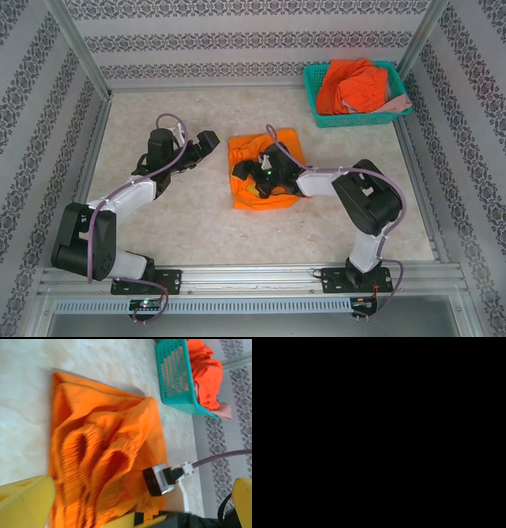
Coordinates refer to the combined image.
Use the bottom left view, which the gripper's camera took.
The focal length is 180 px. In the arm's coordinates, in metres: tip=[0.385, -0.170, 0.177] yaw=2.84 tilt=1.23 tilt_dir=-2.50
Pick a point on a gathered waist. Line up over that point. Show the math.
Gathered waist: pixel (97, 460)
Where the gripper would land: (1, 489)
Gap right in the picture ~ 0.081 m
Gap up in the picture ~ 0.037 m
Picture right, in the arm's axes = (cos(yaw), sin(yaw)) = (cos(2.84), sin(2.84)) = (-0.955, 0.297)
Picture up, in the arm's axes = (-sin(yaw), cos(yaw)) = (-0.297, -0.955)
Move = gap right * picture right + gap up * picture up = 0.081 * (-0.955, 0.297) + 0.037 * (-0.297, -0.955) = (-0.088, -0.011) m
New position = tip + move = (0.385, -0.170) + (-0.088, -0.011) = (0.297, -0.181) m
Length of the move = sqrt((-0.088)**2 + (-0.011)**2) = 0.089 m
Lined up to begin with (within 0.02 m)? 0.089 >= 0.02, so no
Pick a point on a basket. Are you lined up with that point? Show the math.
Basket: pixel (174, 369)
Where the gripper would land: (1, 489)
Gap right in the picture ~ 0.294 m
Gap up in the picture ~ 0.314 m
Picture right, in the arm's axes = (cos(yaw), sin(yaw)) = (cos(2.84), sin(2.84)) = (-0.955, 0.297)
Picture up, in the arm's axes = (-sin(yaw), cos(yaw)) = (-0.297, -0.955)
Move = gap right * picture right + gap up * picture up = 0.294 * (-0.955, 0.297) + 0.314 * (-0.297, -0.955) = (-0.374, -0.213) m
New position = tip + move = (0.385, -0.170) + (-0.374, -0.213) = (0.011, -0.383) m
Length of the move = sqrt((-0.374)**2 + (-0.213)**2) = 0.430 m
Lined up (within 0.02 m)? 0.430 >= 0.02, so no
